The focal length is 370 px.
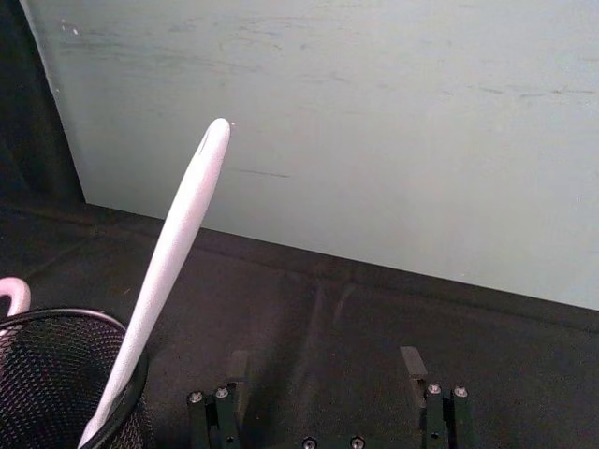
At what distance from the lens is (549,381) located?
0.263 m

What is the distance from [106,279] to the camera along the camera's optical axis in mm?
344

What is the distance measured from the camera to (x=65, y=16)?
2.248ft

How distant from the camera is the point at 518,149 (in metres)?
0.564

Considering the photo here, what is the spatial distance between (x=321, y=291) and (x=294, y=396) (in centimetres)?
10.2

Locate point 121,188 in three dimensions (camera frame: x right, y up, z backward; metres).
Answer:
(-0.409, 0.084, -0.844)

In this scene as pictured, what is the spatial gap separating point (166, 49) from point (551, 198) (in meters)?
0.701

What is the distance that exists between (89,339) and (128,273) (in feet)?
0.643

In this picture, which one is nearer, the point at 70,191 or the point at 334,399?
the point at 334,399

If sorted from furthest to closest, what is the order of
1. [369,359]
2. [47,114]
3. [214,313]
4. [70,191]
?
[70,191] > [47,114] > [214,313] > [369,359]

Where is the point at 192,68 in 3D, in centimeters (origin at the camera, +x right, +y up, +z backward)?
(-19.1, 28.1, -65.9)

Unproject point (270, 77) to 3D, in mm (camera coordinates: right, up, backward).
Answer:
(-49, 252, -625)

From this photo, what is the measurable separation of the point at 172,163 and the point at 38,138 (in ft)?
0.942

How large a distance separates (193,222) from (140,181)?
0.775m

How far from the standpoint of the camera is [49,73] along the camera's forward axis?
750 mm

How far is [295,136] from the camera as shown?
0.661 m

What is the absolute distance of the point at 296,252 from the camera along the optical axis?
0.379 metres

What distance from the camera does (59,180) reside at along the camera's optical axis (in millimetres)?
816

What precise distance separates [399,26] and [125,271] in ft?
1.618

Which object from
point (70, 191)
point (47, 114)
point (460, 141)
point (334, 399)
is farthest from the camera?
point (70, 191)

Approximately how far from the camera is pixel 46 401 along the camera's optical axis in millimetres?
183

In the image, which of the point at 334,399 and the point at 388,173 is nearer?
the point at 334,399

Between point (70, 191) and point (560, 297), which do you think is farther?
point (70, 191)
